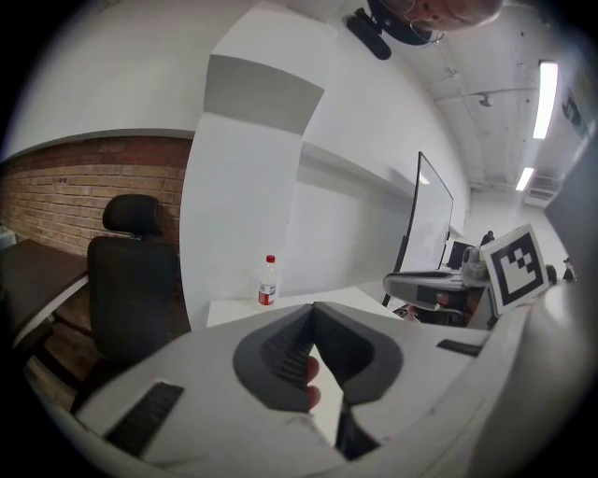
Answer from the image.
Query: Need depth of the point at <311, 331> from the camera.
Result: 9.8 centimetres
Query: Work out how far the point at <325, 253> is from the camera's viewpoint.
Result: 88.3 centimetres
Query: Give the 3D distance separating the point at <188, 244> and the point at <308, 130>.
Result: 65.7 centimetres
Query: Can you tell me whether the point at <188, 244> or the point at <378, 235> is closer to the camera?
Result: the point at <188, 244>
